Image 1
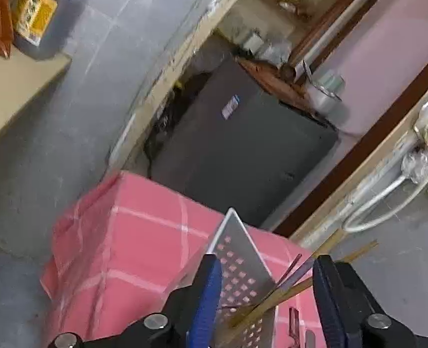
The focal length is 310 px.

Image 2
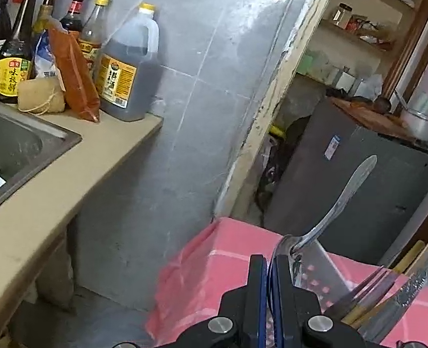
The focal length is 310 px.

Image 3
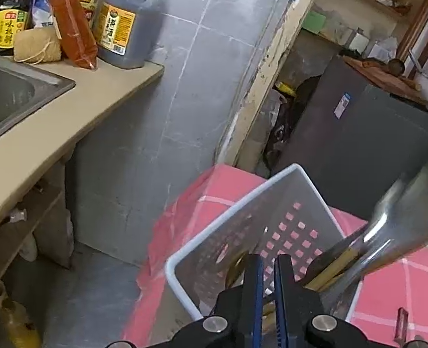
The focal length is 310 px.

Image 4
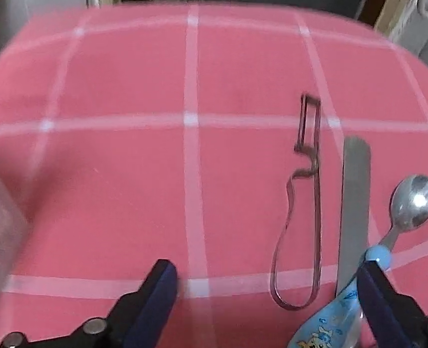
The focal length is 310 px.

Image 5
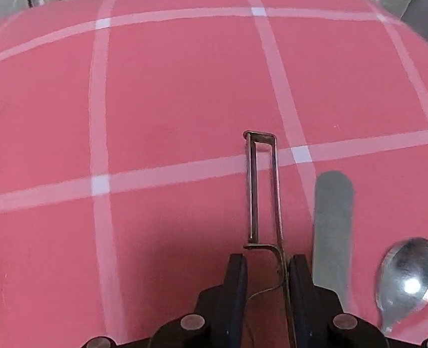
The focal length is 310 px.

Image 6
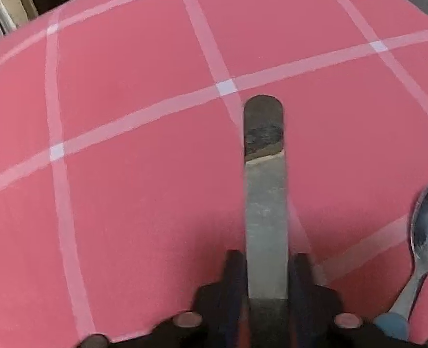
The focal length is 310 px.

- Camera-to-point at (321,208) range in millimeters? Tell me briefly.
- Estimated at 132 millimetres.
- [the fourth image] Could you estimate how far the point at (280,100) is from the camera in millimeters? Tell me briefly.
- Around 214 millimetres.
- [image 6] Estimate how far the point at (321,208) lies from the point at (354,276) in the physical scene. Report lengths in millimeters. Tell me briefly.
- That's roughly 34 millimetres.
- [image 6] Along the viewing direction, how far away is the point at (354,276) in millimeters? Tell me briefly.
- The depth is 114 millimetres.
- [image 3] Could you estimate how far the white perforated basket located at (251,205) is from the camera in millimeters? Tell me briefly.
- I'd estimate 145 millimetres.
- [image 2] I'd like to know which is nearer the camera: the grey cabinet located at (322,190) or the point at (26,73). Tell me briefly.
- The point at (26,73) is in front.
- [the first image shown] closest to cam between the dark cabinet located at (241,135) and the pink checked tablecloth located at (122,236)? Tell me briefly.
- Pretty sure it's the pink checked tablecloth.
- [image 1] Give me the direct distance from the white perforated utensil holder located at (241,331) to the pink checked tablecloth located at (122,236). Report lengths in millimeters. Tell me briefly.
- I get 207 millimetres.
